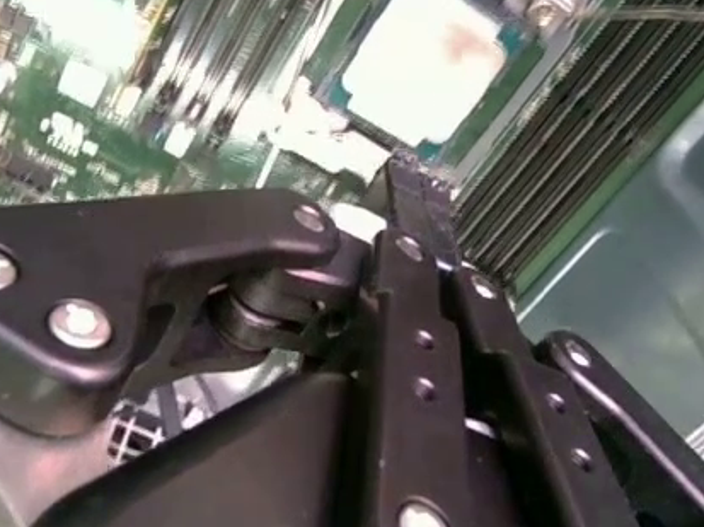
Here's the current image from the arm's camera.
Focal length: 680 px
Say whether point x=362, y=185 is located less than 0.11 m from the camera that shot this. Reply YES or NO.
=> NO
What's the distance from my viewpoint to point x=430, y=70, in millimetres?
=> The depth is 220 mm.
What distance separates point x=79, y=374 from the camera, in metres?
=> It's about 0.065 m away.
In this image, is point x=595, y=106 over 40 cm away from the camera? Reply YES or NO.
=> NO
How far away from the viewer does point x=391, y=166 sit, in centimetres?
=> It's roughly 15.9 cm from the lens.
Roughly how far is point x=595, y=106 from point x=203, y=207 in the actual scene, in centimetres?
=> approx 17.6 cm
